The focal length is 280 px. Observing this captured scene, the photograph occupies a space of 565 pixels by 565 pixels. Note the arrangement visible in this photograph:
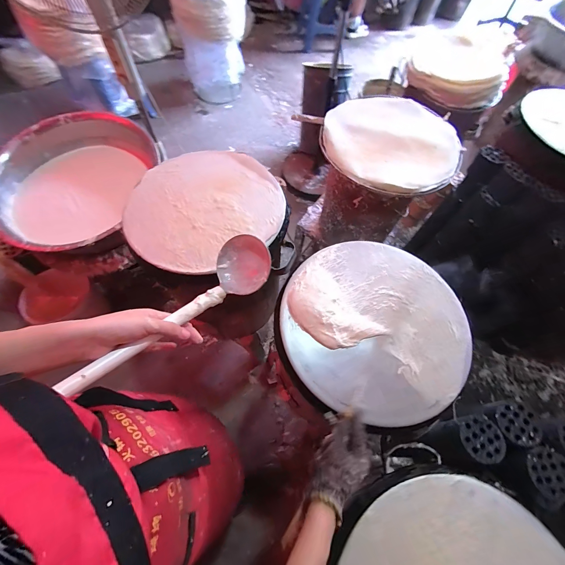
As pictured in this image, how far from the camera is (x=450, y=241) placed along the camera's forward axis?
3.937 ft

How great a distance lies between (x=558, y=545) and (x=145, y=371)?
1.32 meters

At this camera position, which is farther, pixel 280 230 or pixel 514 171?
pixel 514 171

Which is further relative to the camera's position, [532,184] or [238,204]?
[532,184]

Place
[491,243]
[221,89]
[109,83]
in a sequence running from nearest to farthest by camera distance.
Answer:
1. [491,243]
2. [109,83]
3. [221,89]

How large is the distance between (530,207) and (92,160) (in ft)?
5.09

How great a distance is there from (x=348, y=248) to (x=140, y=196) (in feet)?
1.69

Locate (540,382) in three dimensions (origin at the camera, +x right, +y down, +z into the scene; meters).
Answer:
(1.180, 0.456, 1.298)

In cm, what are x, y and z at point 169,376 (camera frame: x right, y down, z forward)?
(-50.5, 42.1, 127.0)

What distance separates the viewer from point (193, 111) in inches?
82.51

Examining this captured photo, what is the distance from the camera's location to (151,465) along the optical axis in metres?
0.36

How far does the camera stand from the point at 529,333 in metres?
1.31

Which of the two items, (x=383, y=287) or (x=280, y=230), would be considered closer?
(x=383, y=287)

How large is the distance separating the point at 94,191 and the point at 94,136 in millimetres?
195

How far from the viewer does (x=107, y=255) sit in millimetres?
904

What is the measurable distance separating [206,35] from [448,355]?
229.4cm

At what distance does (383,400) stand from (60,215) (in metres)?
1.17

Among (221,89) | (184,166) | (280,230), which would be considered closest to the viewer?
(280,230)

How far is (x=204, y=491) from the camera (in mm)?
484

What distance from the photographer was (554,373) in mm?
1270

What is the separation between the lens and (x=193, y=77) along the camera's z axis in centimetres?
192.9

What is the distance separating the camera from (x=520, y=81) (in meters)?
1.83

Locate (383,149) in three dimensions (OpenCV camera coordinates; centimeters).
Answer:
(27.8, -36.7, 78.5)
